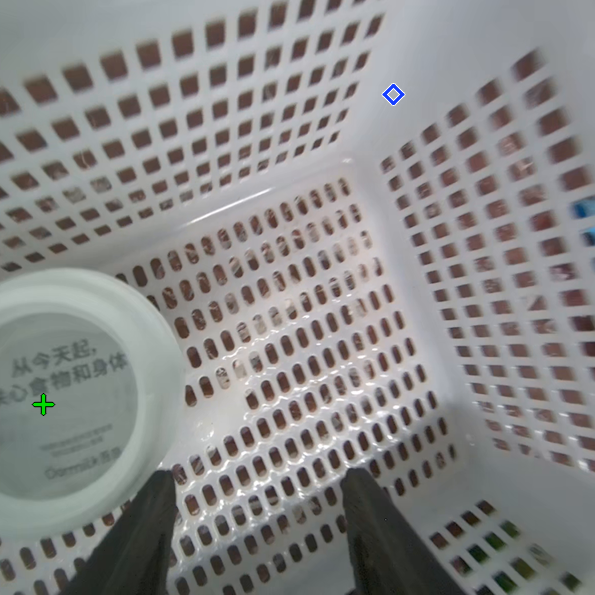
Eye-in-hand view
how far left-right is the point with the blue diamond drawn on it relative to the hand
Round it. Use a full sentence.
Roughly 6 cm to the right for the point with the blue diamond drawn on it.

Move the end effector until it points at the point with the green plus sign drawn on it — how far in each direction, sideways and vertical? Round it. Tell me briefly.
About 6 cm to the left and 2 cm up.

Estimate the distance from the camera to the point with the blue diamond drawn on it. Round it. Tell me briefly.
The depth is 16 cm.

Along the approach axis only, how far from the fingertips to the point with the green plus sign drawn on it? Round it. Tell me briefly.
Still 1 cm.

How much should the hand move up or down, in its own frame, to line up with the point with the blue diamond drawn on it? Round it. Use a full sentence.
The point with the blue diamond drawn on it is 9 cm up.

